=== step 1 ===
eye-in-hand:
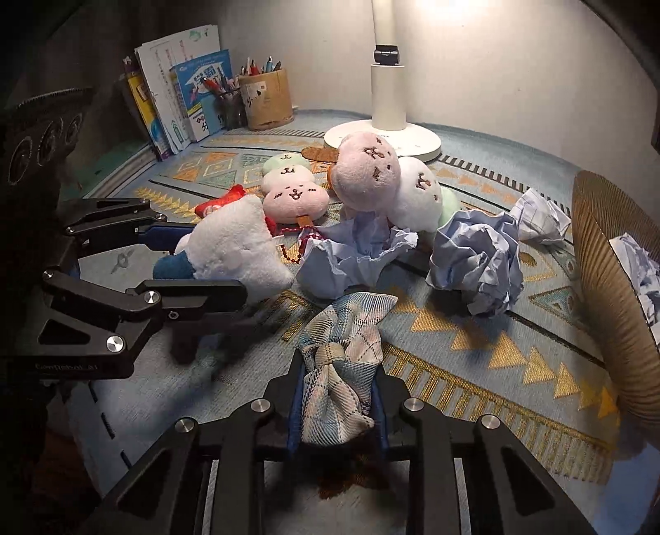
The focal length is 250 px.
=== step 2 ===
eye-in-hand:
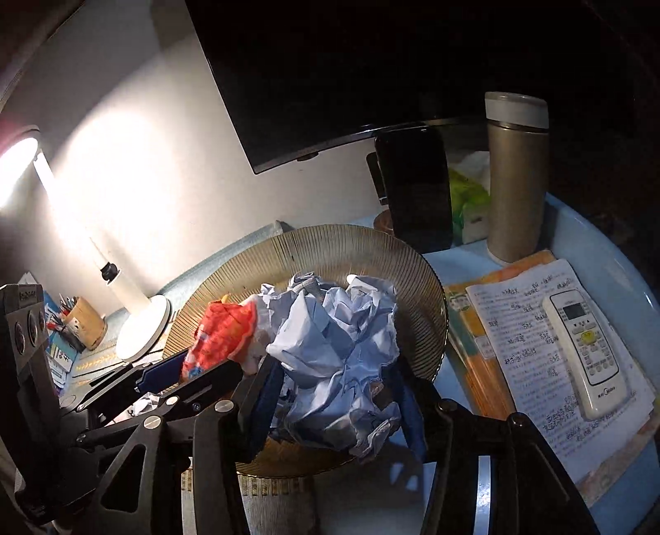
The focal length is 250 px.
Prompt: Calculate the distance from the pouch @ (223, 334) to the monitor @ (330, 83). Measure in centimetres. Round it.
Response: 25

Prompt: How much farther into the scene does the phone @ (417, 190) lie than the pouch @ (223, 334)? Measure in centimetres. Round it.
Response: 12

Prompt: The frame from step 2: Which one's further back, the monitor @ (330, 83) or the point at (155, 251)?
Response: point at (155, 251)

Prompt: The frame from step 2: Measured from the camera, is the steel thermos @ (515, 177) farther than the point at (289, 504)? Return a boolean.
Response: True

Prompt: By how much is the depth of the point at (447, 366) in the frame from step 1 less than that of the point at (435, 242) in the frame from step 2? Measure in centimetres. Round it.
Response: 18

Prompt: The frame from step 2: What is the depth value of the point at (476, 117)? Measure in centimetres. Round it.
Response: 21

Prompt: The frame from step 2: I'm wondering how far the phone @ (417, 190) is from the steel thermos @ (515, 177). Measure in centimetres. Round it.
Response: 12

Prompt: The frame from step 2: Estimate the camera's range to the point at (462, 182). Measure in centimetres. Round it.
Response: 30

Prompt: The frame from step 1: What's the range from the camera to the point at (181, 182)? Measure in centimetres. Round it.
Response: 32

